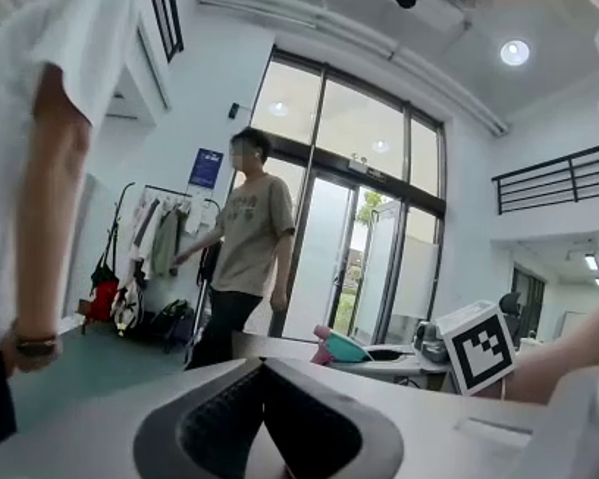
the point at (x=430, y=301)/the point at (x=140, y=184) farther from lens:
The point at (x=430, y=301)
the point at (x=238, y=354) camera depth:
52 cm
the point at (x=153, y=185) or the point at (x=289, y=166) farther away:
The point at (x=289, y=166)
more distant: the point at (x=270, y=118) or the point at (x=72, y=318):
The point at (x=270, y=118)
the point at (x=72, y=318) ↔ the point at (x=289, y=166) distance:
307 cm
